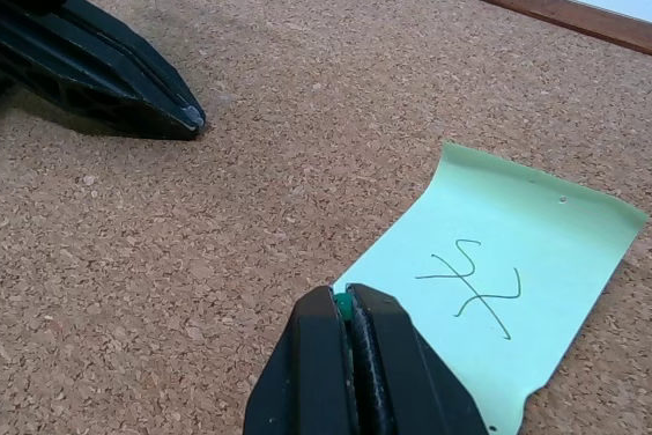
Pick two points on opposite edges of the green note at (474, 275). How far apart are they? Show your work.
Real span ~ 5.1 cm
Edges: (392, 226), (574, 336)
Apparent span = sqrt((574 - 392)**2 + (336 - 226)**2) = 213 px
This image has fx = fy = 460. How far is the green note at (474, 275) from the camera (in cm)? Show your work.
Distance from the camera = focal length * real span / apparent span = 460 * 5.1 / 213 = 11.0 cm
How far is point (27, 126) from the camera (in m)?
0.160
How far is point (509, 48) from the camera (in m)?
0.175
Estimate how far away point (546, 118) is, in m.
0.149
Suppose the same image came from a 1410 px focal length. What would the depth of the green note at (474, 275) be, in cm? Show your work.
Distance from the camera = focal length * real span / apparent span = 1410 * 5.1 / 213 = 33.8 cm
